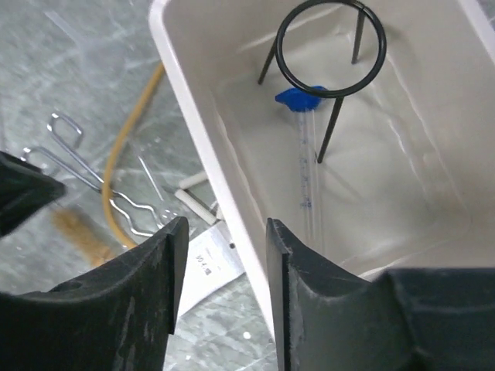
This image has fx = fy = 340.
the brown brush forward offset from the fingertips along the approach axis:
0.13 metres
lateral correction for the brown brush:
0.19 metres to the left
